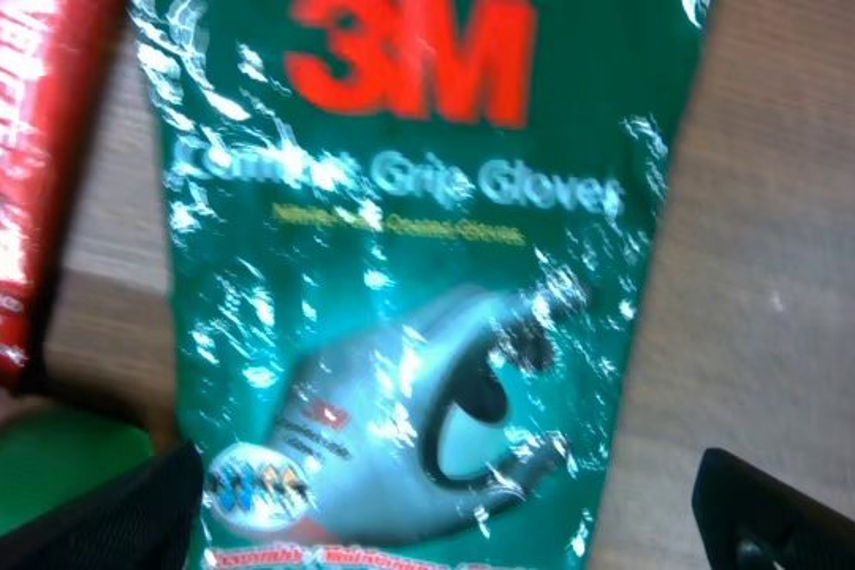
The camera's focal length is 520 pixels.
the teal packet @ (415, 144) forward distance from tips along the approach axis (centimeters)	6.2
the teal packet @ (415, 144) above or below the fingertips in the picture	above
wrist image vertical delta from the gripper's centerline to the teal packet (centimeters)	4.9 up
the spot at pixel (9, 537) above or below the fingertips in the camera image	below
